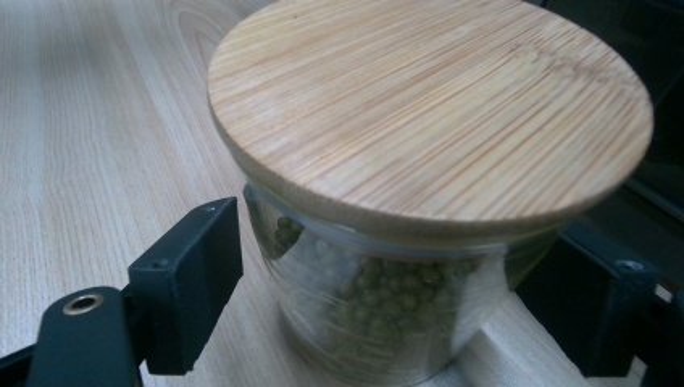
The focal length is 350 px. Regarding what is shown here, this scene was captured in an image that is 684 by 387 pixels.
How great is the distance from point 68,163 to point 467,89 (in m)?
0.21

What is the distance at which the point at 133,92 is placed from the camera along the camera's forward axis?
0.762 ft

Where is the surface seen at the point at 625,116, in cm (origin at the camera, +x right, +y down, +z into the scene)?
(5.2, -1.4, 6.4)

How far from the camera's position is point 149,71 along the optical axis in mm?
248

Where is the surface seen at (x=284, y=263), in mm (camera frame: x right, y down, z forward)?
(-11, 13, 68)

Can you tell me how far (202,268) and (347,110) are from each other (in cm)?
4.4

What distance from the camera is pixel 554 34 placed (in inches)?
3.34

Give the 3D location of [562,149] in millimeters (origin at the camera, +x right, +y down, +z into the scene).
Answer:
(37, -8, 58)

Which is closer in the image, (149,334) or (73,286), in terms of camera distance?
(149,334)

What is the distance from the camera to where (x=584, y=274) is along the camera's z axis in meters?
0.07

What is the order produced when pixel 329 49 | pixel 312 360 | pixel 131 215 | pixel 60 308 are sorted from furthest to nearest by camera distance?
pixel 131 215 > pixel 312 360 > pixel 329 49 > pixel 60 308

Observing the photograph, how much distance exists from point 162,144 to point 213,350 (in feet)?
0.40

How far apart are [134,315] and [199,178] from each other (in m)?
0.13

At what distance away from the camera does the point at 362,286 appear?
61 millimetres

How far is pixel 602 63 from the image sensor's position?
76mm

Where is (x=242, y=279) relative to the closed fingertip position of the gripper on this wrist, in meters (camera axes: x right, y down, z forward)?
(-0.053, 0.030, 0.045)

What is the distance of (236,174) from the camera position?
0.605ft

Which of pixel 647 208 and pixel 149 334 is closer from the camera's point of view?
pixel 149 334

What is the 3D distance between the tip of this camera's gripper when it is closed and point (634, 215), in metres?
0.11

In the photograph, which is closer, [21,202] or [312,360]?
[312,360]

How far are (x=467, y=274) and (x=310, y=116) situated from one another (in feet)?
0.14

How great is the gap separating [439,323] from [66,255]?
16.3cm

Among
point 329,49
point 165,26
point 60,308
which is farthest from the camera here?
point 165,26

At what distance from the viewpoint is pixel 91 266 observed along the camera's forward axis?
0.15m

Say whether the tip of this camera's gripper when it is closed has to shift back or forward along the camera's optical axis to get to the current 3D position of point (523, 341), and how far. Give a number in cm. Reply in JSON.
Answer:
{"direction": "forward", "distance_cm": 3.4}

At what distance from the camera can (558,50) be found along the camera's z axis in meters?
0.08

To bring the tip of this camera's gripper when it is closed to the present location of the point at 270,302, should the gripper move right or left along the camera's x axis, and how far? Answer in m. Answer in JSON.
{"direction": "left", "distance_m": 0.039}
